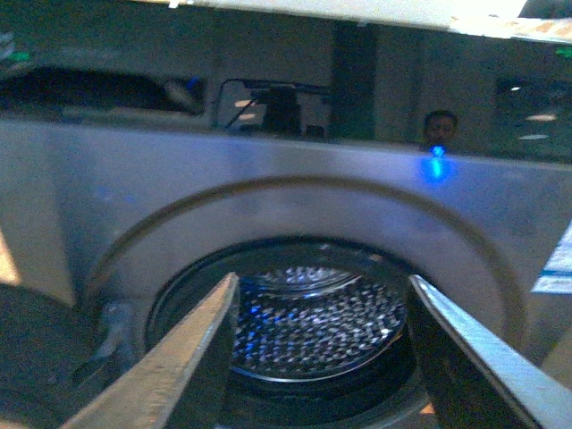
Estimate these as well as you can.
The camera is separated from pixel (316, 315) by 70 cm.
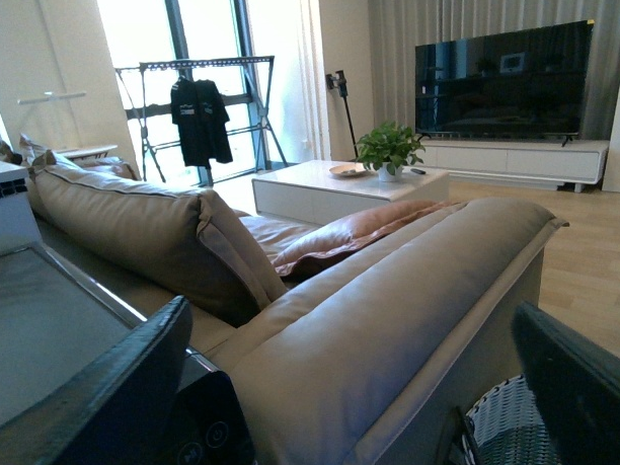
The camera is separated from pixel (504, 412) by 86 cm.
